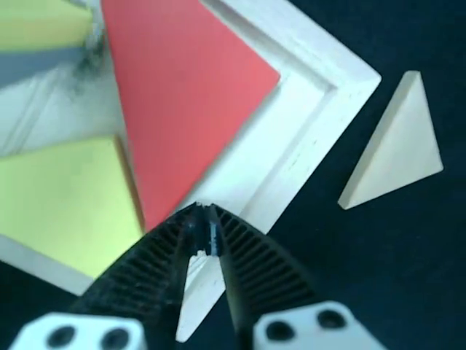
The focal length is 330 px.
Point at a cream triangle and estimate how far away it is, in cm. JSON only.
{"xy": [396, 146], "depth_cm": 11.1}
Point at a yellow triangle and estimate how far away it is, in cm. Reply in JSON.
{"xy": [65, 197], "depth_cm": 11.7}
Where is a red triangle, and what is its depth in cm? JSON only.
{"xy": [182, 94], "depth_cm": 10.9}
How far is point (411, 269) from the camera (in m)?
0.135
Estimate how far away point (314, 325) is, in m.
0.074
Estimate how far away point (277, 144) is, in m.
0.116
